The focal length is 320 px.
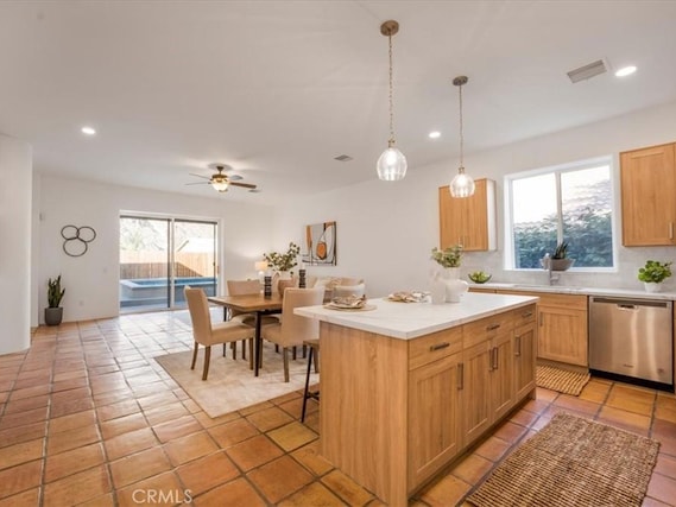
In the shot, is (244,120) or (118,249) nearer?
(244,120)

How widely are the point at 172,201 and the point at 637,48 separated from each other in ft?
25.1

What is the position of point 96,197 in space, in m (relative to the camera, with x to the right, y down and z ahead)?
(-4.89, -1.13, 6.26)

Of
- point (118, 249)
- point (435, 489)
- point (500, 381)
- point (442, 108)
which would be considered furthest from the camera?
point (118, 249)

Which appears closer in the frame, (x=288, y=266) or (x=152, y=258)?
(x=288, y=266)

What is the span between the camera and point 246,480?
5.93 feet

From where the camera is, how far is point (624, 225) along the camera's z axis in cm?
357

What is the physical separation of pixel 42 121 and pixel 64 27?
2.03 metres

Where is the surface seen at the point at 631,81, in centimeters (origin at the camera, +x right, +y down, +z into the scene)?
(259, -153, 299)

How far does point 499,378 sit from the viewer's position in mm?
2333

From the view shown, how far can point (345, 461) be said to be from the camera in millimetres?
1868

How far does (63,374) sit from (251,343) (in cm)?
198

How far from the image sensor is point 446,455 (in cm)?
184

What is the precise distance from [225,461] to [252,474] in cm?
23

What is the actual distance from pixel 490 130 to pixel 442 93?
1.27 meters

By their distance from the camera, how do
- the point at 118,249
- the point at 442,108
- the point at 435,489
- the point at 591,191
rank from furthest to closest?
the point at 118,249, the point at 591,191, the point at 442,108, the point at 435,489

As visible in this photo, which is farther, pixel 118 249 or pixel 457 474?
pixel 118 249

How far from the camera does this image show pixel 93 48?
7.45 feet

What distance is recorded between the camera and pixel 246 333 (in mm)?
3453

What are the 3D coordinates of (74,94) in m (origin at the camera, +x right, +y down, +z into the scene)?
(-2.48, -1.49, 2.89)

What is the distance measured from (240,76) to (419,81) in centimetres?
156

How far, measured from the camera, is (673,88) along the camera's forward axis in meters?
3.14

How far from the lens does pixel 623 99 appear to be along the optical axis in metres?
3.32
